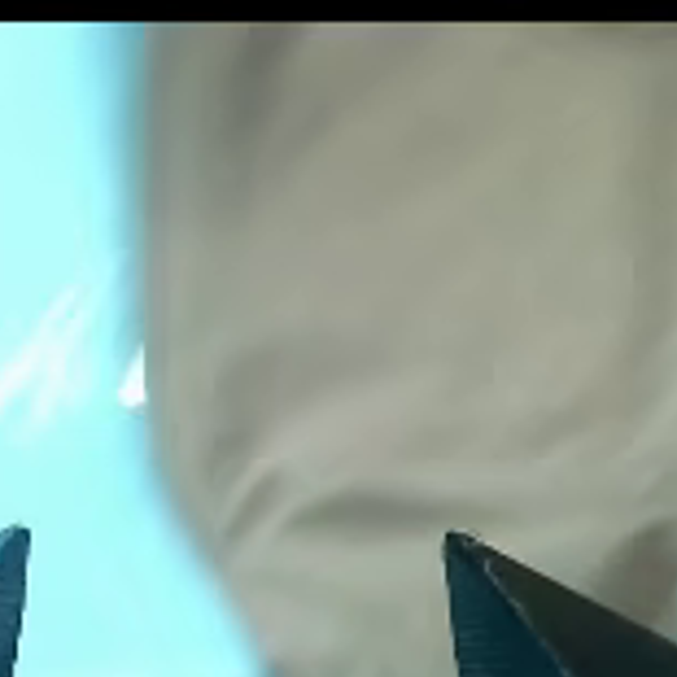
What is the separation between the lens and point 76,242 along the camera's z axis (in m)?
0.21

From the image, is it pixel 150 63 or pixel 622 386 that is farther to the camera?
pixel 622 386

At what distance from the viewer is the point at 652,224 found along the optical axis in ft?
0.93

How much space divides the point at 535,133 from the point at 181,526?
5.21 inches

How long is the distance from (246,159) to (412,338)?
0.243ft

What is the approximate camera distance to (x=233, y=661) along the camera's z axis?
0.32m

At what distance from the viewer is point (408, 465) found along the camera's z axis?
299 millimetres

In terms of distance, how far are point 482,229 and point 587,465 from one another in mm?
111

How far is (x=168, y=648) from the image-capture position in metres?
0.30

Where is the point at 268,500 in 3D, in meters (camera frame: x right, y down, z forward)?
(-0.019, 0.044, 0.283)

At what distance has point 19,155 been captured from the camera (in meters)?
0.20

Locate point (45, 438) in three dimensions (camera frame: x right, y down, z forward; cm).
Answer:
(-6.8, 2.3, 23.7)

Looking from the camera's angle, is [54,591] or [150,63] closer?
[150,63]

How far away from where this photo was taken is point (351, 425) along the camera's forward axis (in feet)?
0.92

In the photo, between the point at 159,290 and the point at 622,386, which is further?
the point at 622,386

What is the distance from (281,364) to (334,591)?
3.88 inches

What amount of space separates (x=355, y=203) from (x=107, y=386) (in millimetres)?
70

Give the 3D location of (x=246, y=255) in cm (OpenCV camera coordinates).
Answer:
(-2.0, -1.8, 23.2)

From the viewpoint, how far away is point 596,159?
26.2 centimetres

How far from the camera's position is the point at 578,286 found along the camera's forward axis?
11.25 inches

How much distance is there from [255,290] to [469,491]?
0.11 meters
